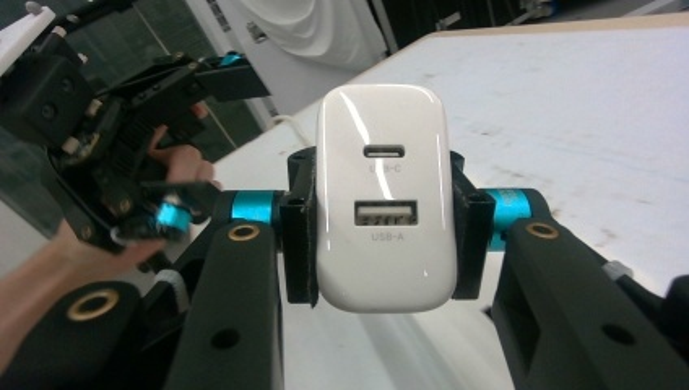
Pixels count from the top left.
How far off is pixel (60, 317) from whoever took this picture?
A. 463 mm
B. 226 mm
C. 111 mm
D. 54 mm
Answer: D
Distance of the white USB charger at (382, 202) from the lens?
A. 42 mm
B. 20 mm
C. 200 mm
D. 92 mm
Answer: D
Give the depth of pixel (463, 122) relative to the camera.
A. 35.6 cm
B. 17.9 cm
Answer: A
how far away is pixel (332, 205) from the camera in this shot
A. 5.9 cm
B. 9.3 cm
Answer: B
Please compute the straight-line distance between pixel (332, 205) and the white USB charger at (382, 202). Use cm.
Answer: 1.3 cm.
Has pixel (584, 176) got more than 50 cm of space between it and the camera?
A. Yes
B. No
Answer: B
